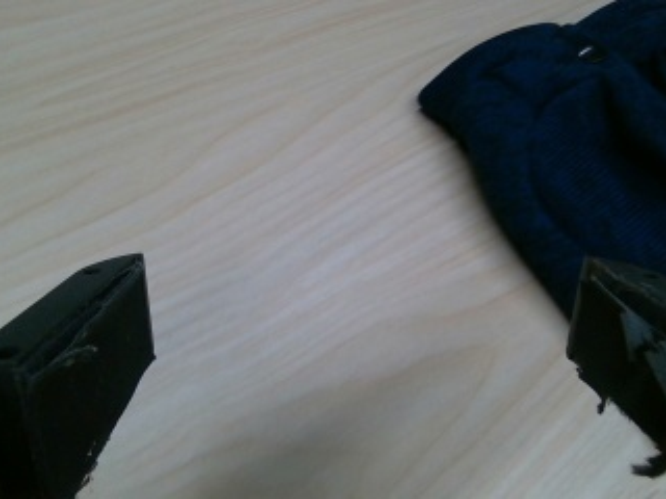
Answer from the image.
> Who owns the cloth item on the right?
The photo can't tell us who owns it.
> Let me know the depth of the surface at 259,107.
0.206 m.
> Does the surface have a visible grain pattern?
Yes, wavy grain lines run across it.
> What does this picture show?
A dark blue piece of fabric lies on a pale wood-grain surface, with two worn black gripper fingers at the lower left and right edges.
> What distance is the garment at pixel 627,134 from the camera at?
0.191 m.
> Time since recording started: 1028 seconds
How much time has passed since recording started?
1028 seconds
